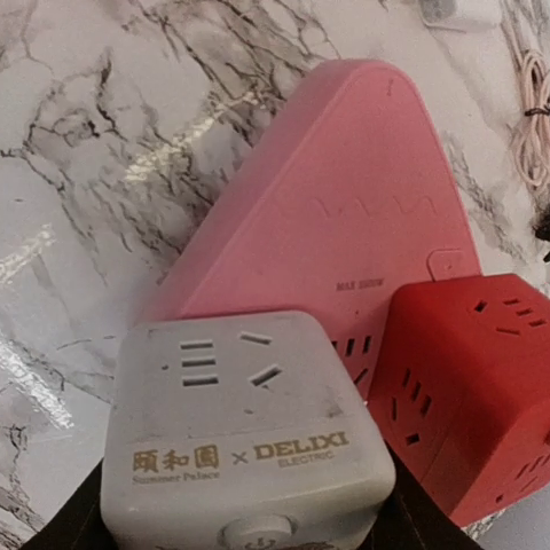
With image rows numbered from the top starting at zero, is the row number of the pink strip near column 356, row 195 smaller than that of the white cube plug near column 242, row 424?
Yes.
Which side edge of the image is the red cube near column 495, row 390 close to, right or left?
Right.
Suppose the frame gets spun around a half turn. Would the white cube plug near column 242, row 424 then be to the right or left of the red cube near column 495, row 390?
Right.
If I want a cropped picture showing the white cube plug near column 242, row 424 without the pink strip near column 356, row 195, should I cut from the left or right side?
Right.
